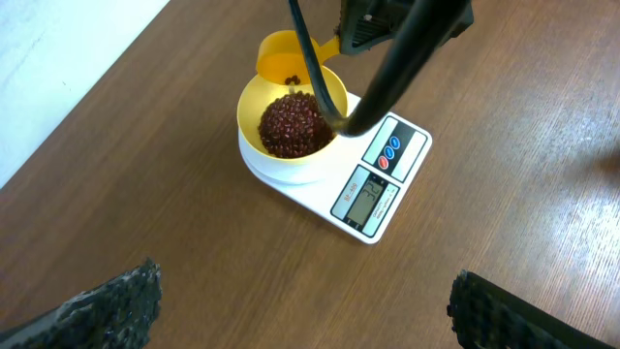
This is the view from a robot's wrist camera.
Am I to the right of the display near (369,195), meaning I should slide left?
No
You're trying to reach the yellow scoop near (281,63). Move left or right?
left
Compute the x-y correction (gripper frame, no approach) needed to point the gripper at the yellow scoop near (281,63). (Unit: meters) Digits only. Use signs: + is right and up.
-0.028, 0.036
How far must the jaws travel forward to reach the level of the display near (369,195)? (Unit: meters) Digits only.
0.242
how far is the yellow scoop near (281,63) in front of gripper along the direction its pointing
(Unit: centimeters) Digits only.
24.3
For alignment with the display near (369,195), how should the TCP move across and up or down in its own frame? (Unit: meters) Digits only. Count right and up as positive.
0.067, -0.107
